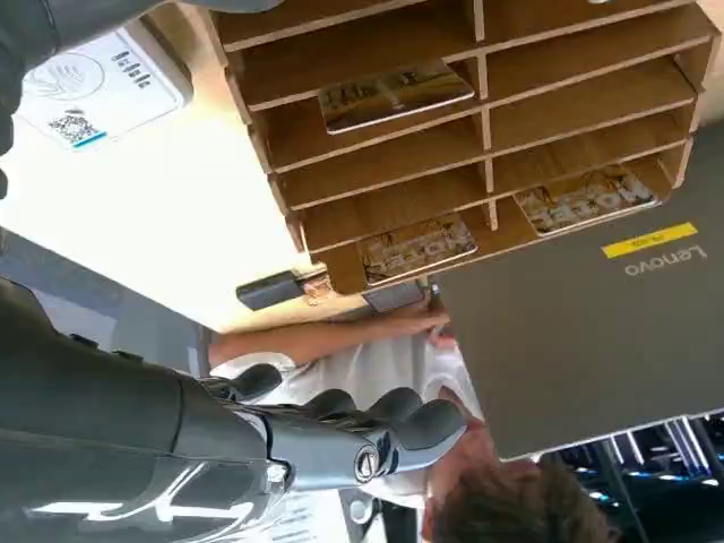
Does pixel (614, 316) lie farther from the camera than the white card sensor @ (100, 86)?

Yes.

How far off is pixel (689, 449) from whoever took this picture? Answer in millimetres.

5299 millimetres.

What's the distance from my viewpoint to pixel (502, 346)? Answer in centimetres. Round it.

40 centimetres.

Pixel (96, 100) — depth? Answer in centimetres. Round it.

25 centimetres.

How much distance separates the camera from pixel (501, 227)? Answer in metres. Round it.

0.27 metres.

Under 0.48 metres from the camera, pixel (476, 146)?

Yes.

